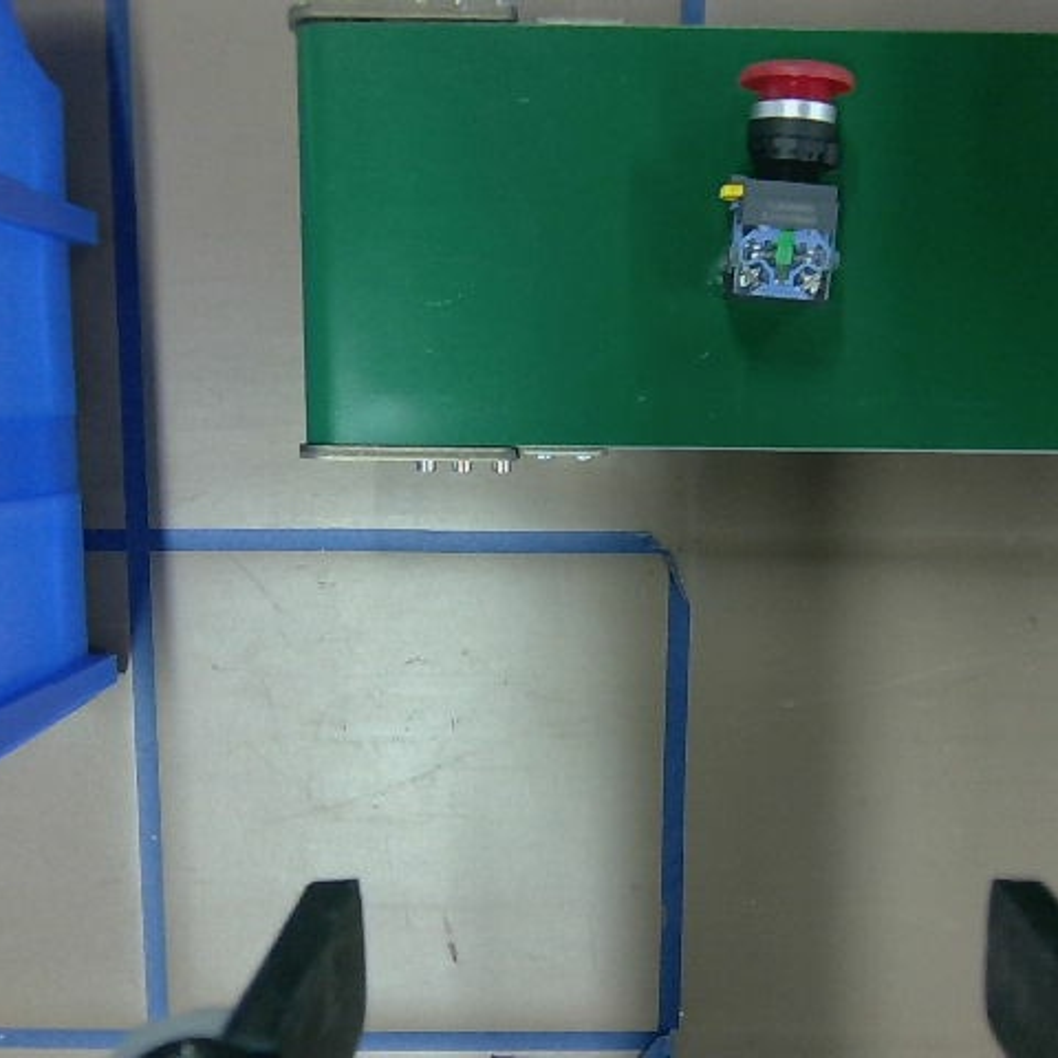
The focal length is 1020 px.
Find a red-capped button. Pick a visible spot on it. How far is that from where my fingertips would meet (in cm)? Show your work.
Where the fingertips would meet: at (684, 899), depth ≈ 16.0 cm
Red-capped button: at (783, 78), depth ≈ 35.9 cm
Ahead = object depth - fingertip depth = 35.9 - 16.0 = 19.9 cm
Right of the fingertips ≈ 5.0 cm
Down from the fingertips ≈ -21.7 cm
Total distance = √(ahead² + right² + down²) = √(19.9² + 5.0² + (-21.7)²) = 29.9 cm
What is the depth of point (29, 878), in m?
0.471
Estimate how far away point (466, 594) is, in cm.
45.9
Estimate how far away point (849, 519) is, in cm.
45.8
